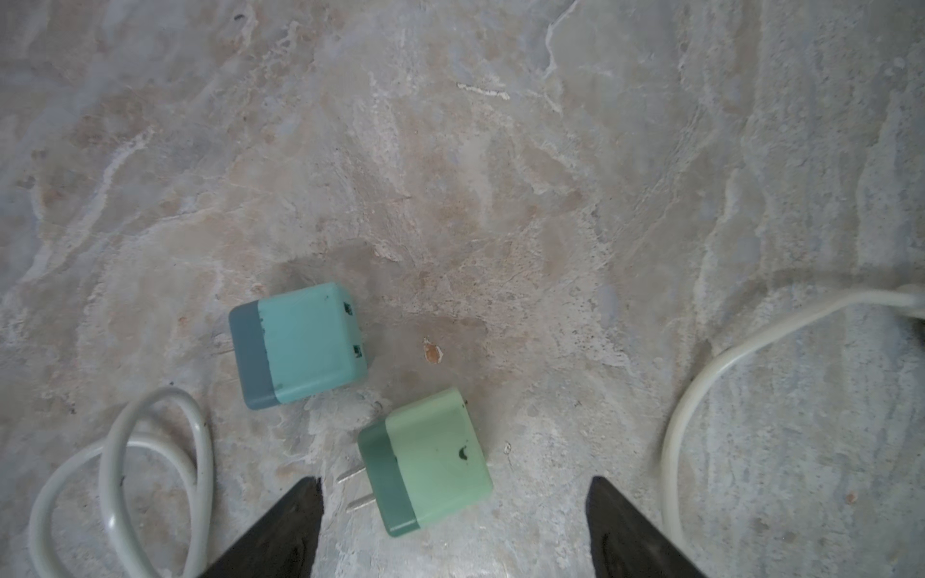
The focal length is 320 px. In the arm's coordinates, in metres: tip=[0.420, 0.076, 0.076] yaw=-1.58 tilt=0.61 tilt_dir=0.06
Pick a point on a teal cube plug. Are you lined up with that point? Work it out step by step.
Teal cube plug: at (297, 342)
Going straight down, the gripper lands at: (446, 462)
Error right in the picture ≈ -0.059 m
Error up in the picture ≈ 0.044 m
Picture right, in the arm's axes = (cos(yaw), sin(yaw)) = (cos(-1.58), sin(-1.58)) = (-0.009, -1.000)
Picture up, in the arm's axes = (-sin(yaw), cos(yaw)) = (1.000, -0.009)
Move = error right × picture right + error up × picture up = -0.059 × (-0.009, -1.000) + 0.044 × (1.000, -0.009) = (0.045, 0.059) m
Target = tip + move = (0.420, 0.076) + (0.045, 0.059) = (0.465, 0.135) m
Length of the move = √(0.045² + 0.059²) = 0.074 m
Lined up (within 0.02 m)? 0.074 ≥ 0.02, so no
